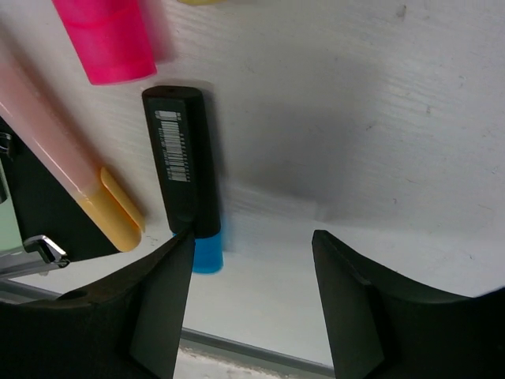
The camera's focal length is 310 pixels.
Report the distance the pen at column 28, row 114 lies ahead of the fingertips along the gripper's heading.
About 2.4cm.
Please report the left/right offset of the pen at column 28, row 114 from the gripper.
Left: 8.9cm.
